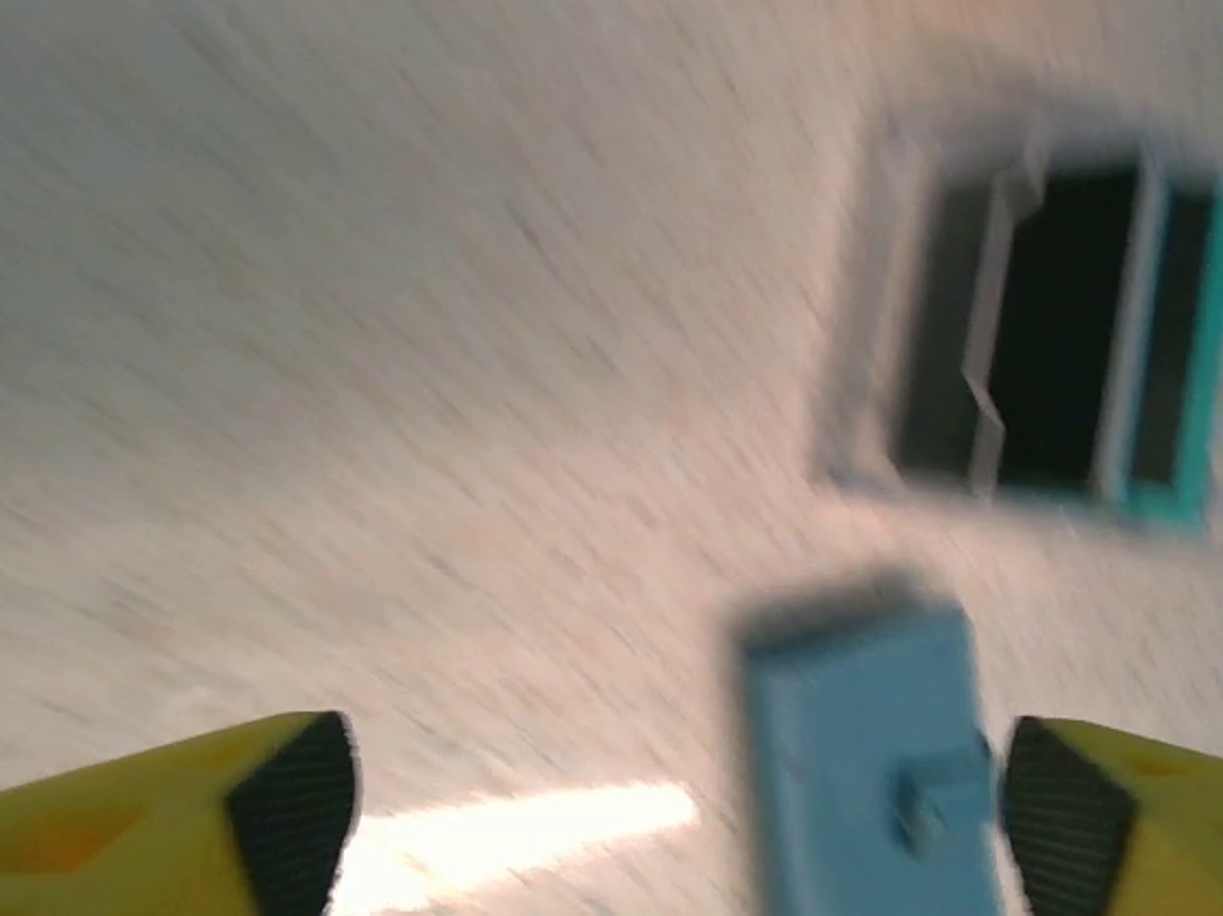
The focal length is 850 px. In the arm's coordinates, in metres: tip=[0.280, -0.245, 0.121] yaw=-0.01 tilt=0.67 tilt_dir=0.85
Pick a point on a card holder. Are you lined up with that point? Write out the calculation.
Card holder: pixel (862, 799)
Going straight down, the gripper lands at: (457, 606)
Error right in the image: about 0.104 m
Error up in the image: about -0.057 m
Image right, in the arm's axes = (cos(yaw), sin(yaw)) = (cos(-0.01), sin(-0.01)) = (1.000, -0.010)
Image up, in the arm's axes = (-sin(yaw), cos(yaw)) = (0.010, 1.000)
Move = error right * image right + error up * image up = 0.104 * (1.000, -0.010) + (-0.057) * (0.010, 1.000) = (0.103, -0.058) m
New position = tip + move = (0.280, -0.245) + (0.103, -0.058) = (0.383, -0.303) m
Length of the move = sqrt(0.103^2 + (-0.058)^2) = 0.118 m
Lined up (within 0.02 m)? 0.118 >= 0.02, so no
